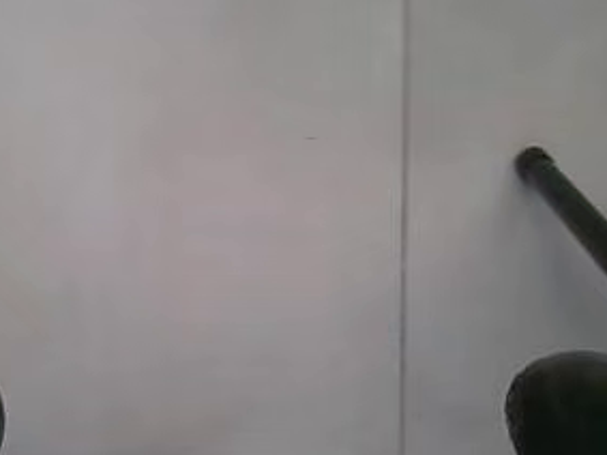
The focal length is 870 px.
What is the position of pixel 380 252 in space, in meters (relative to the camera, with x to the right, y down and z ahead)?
(0.055, 0.020, 0.657)

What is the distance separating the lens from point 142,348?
2.088 ft

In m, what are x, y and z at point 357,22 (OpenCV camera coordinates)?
(0.038, -0.151, 0.677)

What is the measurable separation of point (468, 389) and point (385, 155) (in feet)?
0.598

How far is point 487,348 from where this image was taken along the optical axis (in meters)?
0.656

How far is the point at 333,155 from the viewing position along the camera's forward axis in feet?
2.175

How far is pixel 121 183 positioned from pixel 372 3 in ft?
0.757

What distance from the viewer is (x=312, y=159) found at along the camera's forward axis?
2.170ft

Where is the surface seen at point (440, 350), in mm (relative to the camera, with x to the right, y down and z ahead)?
(99, 92, 653)

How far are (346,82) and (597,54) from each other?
0.605 feet

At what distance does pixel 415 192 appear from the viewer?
0.665 meters

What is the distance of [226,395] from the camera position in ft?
2.092

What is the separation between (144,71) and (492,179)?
27.0cm

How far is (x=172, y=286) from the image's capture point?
2.109 feet

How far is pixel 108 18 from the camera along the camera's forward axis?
0.666m

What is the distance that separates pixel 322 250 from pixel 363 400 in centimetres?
11.4

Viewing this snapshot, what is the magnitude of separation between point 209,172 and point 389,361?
0.633 feet

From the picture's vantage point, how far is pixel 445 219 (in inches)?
26.22
